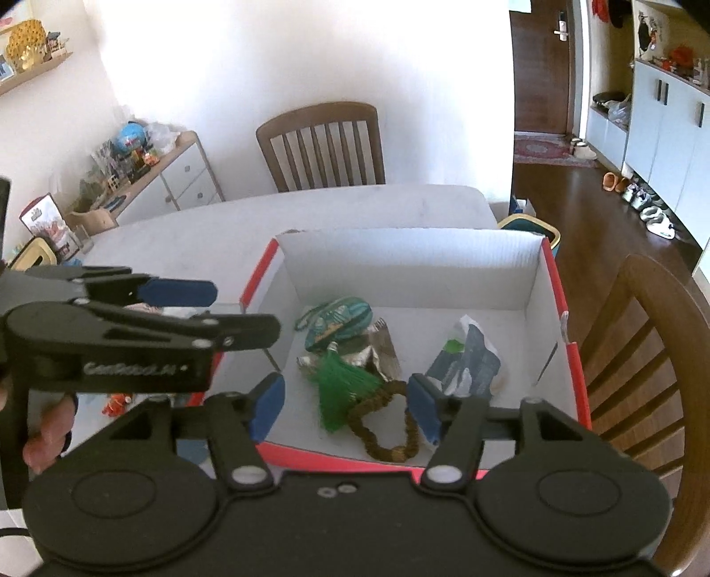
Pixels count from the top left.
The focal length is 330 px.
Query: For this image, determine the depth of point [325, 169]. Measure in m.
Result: 1.218m
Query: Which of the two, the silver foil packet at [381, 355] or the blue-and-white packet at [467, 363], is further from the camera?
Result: the silver foil packet
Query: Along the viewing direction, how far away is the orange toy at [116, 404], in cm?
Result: 34.8cm
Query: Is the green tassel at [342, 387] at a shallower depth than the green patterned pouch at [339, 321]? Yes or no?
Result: yes
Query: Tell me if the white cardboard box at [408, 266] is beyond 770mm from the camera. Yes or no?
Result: no
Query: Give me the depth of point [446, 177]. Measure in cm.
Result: 124.2cm
